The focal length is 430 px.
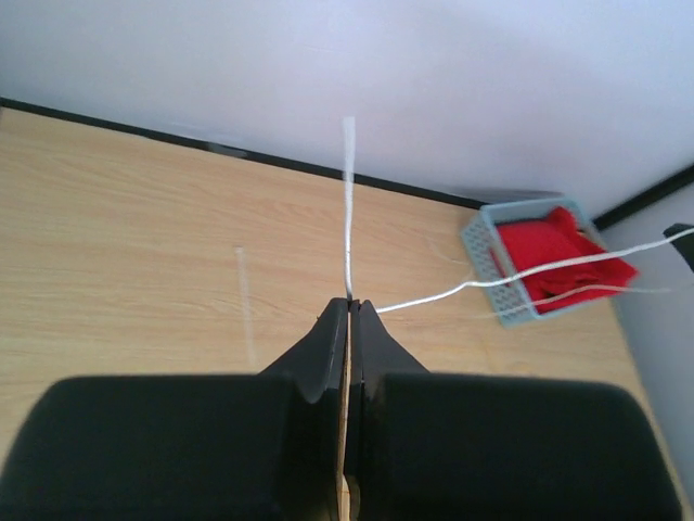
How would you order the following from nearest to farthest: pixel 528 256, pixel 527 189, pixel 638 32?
pixel 638 32 → pixel 528 256 → pixel 527 189

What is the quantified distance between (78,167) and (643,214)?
3.556 ft

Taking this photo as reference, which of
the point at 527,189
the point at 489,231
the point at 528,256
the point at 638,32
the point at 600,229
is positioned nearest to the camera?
the point at 638,32

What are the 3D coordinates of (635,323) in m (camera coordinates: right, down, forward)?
(0.641, 0.141, 0.926)

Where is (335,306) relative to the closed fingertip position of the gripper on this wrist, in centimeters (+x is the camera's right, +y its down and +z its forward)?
(0.3, -0.4, -1.8)

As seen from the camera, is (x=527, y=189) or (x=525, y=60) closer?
(x=525, y=60)

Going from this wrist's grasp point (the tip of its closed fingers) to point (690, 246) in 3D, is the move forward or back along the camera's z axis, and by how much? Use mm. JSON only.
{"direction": "forward", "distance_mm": 235}

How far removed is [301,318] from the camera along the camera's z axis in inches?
22.97

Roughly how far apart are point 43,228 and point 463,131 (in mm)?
609

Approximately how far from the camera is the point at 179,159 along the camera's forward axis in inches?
23.86

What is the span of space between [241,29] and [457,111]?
0.335 meters

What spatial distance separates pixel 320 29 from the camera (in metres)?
0.511

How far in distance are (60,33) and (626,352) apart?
3.552 feet

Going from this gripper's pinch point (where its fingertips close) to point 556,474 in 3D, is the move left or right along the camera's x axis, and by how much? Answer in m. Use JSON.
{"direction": "right", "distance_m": 0.021}

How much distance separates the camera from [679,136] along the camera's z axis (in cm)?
75.6

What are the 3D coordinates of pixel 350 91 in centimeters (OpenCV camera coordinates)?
(0.7, -23.9, 60.2)

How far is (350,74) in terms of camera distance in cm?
57.4

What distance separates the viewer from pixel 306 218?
66.0cm

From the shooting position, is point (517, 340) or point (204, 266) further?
point (517, 340)

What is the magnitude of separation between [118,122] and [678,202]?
1.062 metres

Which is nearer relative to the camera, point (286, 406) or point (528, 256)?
point (286, 406)

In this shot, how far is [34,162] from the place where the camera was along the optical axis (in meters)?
0.515

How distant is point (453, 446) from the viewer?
31mm

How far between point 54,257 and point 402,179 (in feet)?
1.857

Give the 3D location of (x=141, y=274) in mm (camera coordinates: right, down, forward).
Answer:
(-248, 17, 514)

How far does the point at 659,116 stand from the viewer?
70.3 cm

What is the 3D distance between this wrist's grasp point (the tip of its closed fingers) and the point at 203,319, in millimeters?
415
